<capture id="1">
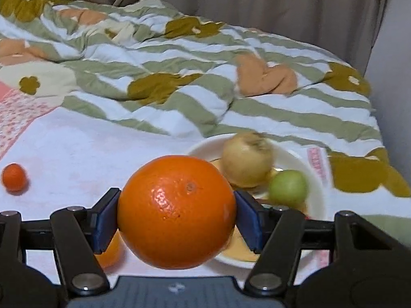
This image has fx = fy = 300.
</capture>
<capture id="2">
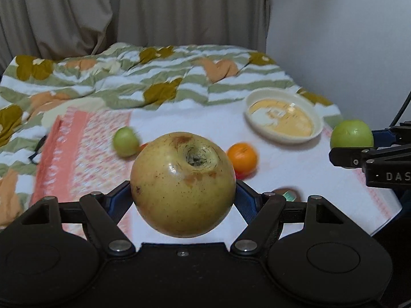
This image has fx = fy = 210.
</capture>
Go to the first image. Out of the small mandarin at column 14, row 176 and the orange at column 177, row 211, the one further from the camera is the small mandarin.
